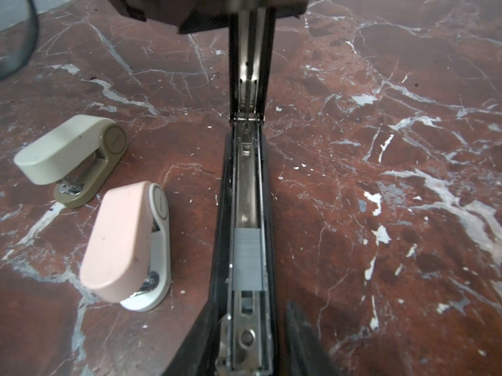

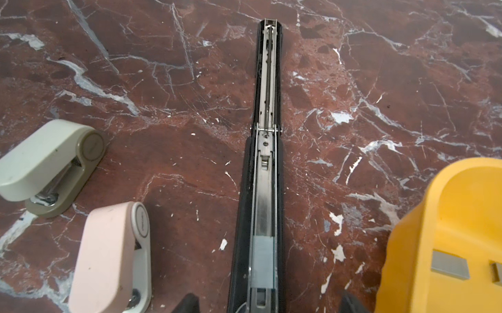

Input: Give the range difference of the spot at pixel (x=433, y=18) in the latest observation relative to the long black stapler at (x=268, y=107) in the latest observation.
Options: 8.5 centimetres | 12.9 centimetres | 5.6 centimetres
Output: 12.9 centimetres
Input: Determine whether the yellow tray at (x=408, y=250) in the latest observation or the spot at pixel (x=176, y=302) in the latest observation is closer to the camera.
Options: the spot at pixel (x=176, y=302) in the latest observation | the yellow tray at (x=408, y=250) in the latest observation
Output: the yellow tray at (x=408, y=250) in the latest observation
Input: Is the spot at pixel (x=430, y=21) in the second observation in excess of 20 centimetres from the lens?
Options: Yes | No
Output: Yes
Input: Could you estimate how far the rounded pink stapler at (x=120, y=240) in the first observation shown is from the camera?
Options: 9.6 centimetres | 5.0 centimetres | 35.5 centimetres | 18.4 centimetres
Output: 9.6 centimetres
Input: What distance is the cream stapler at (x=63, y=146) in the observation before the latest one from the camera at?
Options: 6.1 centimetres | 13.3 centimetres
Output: 13.3 centimetres
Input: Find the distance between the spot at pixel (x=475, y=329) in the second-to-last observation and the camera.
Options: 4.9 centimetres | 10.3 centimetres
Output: 10.3 centimetres
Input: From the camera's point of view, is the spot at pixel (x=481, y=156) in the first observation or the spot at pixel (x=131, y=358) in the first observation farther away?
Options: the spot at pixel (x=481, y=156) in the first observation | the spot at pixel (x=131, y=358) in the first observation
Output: the spot at pixel (x=481, y=156) in the first observation
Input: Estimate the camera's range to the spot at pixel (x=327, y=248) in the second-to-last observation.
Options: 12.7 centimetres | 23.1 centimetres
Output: 12.7 centimetres
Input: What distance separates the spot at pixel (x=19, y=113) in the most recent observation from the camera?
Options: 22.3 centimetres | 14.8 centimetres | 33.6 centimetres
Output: 22.3 centimetres
